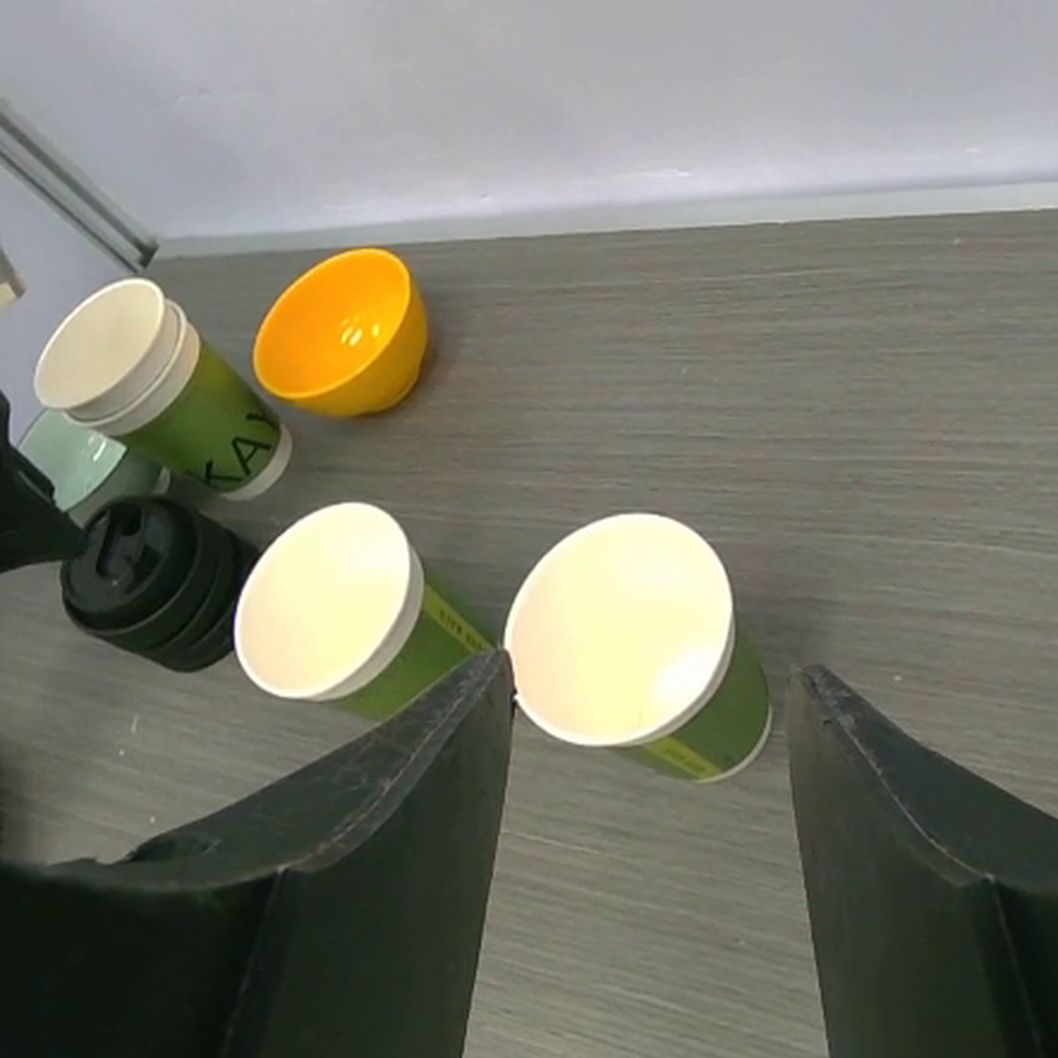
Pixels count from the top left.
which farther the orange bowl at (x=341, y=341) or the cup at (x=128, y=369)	the orange bowl
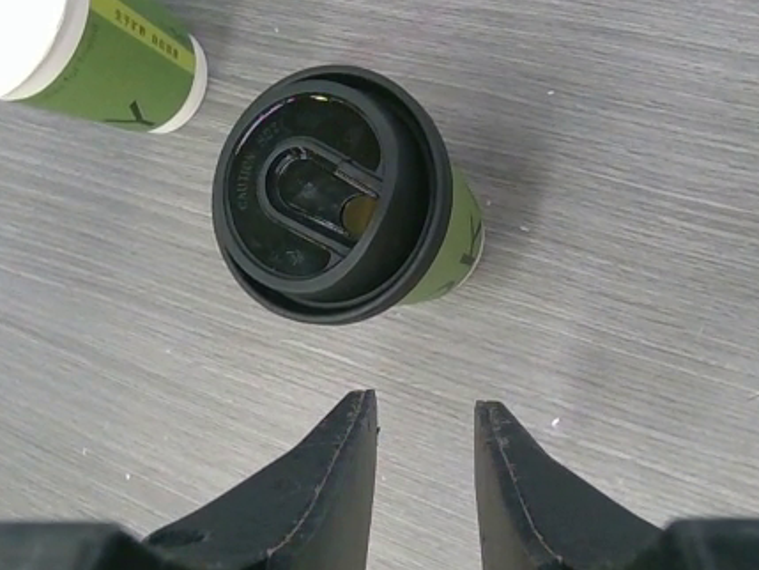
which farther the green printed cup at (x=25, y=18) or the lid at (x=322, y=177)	the green printed cup
